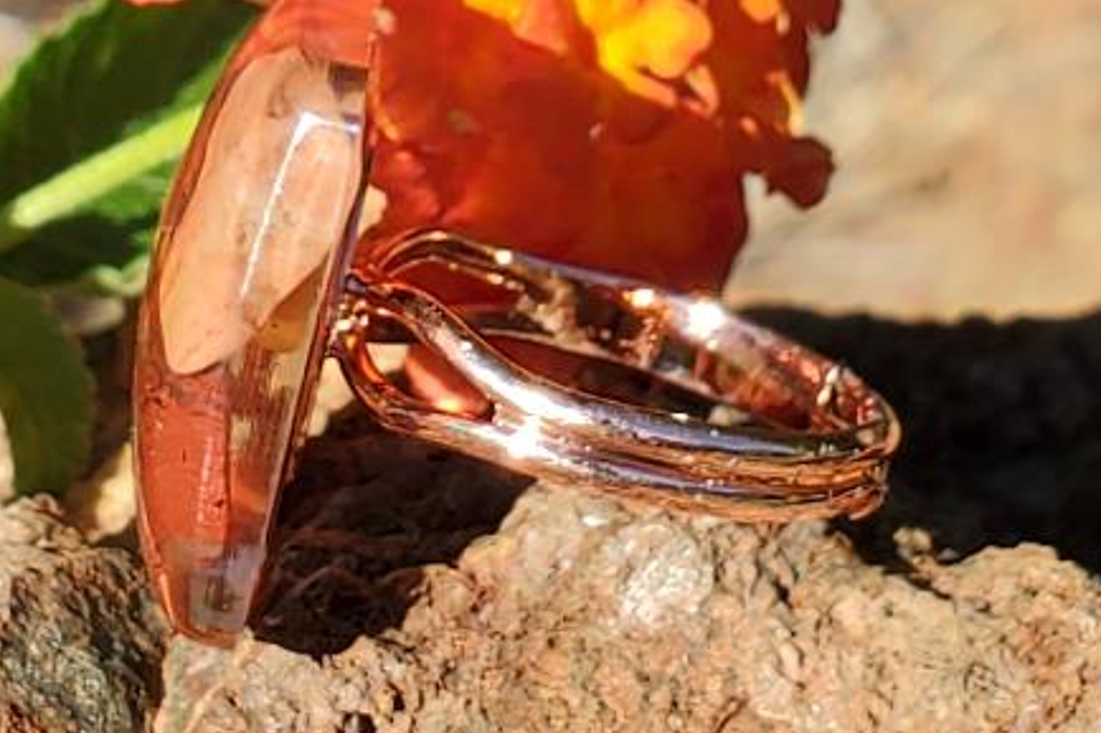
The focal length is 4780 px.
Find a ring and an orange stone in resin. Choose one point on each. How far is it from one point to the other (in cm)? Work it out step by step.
Ring: at (435, 348), depth: about 18.3 cm
Orange stone in resin: at (242, 318), depth: about 17.4 cm
Offset in the image plane: about 0.7 cm
Depth offset = 18.3 - 17.4 = 0.9 cm
Straight-line distance = sqrt(offset in the image plane^2 + depth offset^2) = sqrt(0.7^2 + 0.9^2) = 1.1 cm
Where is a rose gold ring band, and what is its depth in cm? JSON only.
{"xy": [592, 427], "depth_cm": 17.7}
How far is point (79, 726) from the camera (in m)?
0.176
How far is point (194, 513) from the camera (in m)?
0.174
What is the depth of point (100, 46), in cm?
20.6
